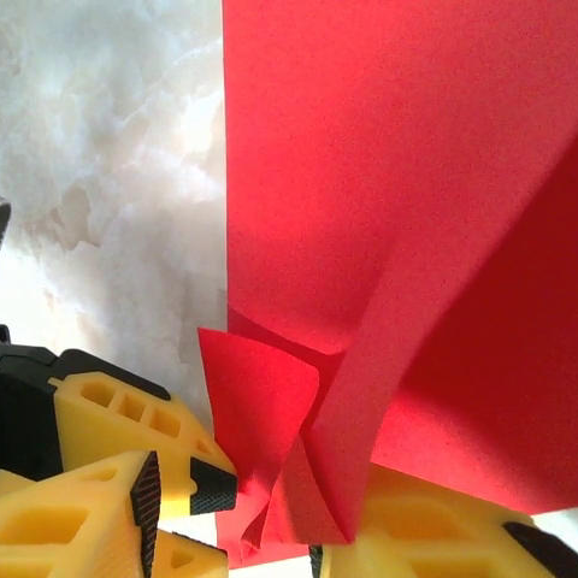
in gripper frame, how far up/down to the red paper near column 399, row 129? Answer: Move 0.061 m up.
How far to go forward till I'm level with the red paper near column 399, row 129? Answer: About 0.027 m along the axis.
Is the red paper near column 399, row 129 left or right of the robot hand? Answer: Going by the photo, right.
